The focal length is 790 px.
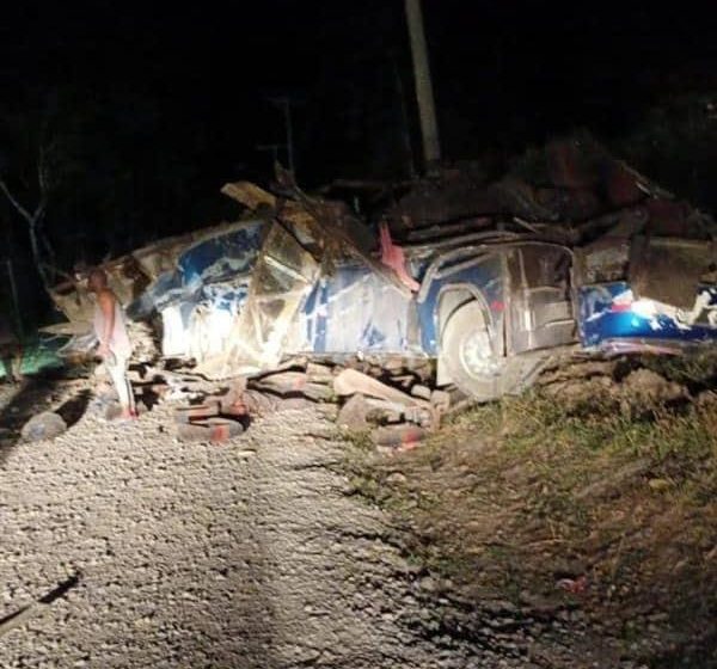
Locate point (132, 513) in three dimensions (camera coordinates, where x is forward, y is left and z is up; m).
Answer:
(6.02, 1.73, -1.36)

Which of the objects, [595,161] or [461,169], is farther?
[461,169]

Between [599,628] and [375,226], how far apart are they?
4.98 m

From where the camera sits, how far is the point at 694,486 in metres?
5.00

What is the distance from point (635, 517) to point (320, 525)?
2.04 meters

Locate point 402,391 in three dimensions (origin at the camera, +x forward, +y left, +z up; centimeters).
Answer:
(768, -42, -55)

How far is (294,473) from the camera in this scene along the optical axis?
642 centimetres

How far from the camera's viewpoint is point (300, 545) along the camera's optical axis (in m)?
5.16

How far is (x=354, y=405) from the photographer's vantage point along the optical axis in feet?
24.5

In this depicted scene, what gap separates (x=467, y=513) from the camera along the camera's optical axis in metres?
5.43

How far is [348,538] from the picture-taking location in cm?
518

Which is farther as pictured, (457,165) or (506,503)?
(457,165)

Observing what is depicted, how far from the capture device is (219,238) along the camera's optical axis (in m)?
8.75

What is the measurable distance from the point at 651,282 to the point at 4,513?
5.41m

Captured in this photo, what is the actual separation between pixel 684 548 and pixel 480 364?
2989mm

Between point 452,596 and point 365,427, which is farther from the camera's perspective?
point 365,427

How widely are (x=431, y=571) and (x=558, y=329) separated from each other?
2761mm

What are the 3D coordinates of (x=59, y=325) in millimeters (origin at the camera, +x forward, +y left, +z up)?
(10805, 4095, 123)

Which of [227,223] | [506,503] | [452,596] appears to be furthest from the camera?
[227,223]

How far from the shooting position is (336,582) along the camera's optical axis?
15.3 ft

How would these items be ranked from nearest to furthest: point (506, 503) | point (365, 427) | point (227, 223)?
point (506, 503)
point (365, 427)
point (227, 223)

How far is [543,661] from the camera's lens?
3811mm

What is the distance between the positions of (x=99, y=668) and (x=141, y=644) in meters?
0.25
